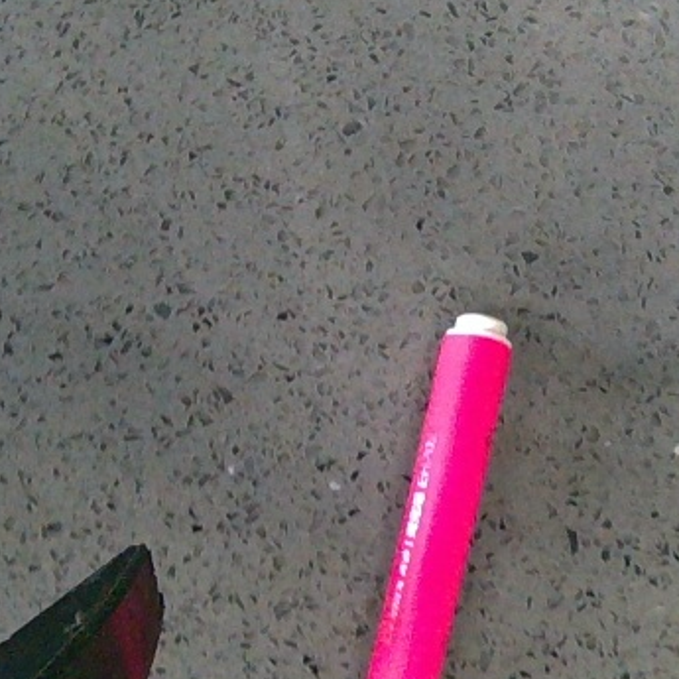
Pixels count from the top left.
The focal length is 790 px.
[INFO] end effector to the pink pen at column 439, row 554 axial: 4.9 cm
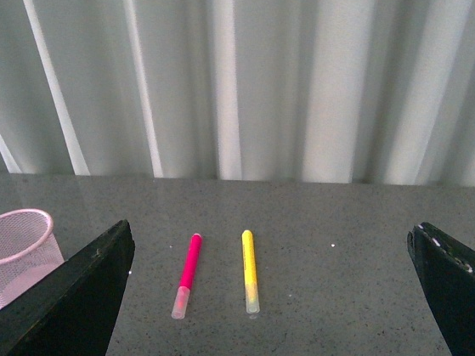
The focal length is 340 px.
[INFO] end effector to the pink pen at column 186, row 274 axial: 22.8 cm
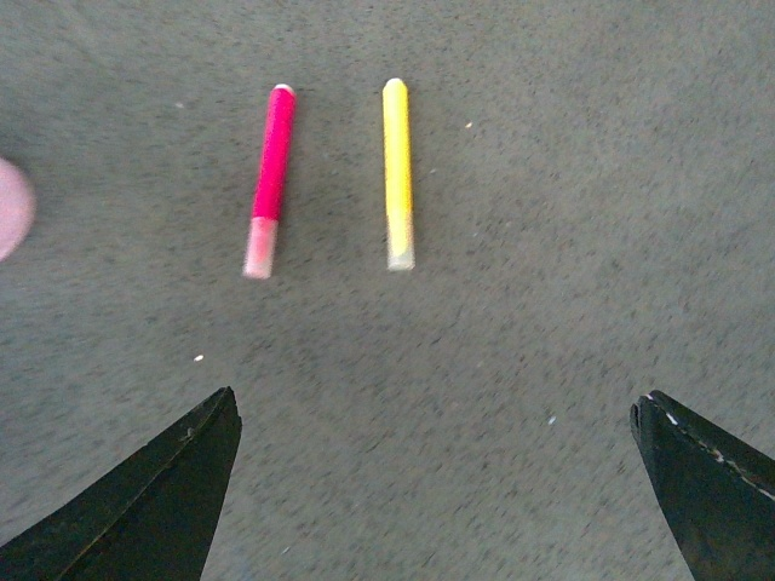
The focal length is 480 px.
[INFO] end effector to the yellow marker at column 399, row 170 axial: 23.0 cm
